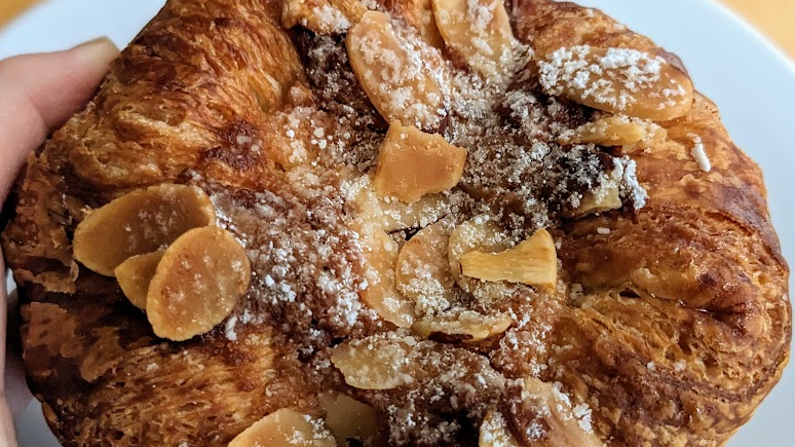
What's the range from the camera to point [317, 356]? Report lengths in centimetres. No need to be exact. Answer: 20 cm
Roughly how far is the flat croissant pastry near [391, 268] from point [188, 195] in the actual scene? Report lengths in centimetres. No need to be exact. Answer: 3 cm
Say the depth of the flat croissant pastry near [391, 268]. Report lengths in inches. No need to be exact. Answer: 8 in
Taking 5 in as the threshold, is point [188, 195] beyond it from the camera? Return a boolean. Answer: true
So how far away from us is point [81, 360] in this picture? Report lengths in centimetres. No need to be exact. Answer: 20 cm
